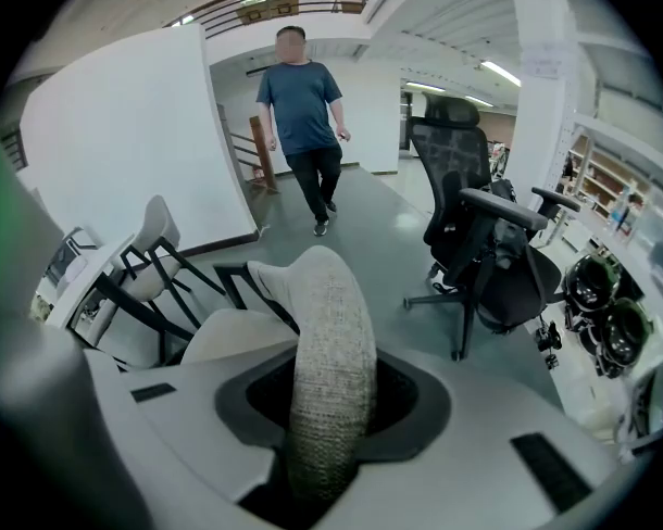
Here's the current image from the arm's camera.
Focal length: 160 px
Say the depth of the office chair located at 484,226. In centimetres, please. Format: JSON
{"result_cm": 31.7}
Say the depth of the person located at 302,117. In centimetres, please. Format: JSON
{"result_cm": 88.9}
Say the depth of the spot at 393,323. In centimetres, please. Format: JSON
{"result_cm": 83.2}
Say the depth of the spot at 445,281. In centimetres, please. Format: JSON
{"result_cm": 52.2}
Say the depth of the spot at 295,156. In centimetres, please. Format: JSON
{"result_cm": 109.8}
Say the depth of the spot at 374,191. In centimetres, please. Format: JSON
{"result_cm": 226.9}
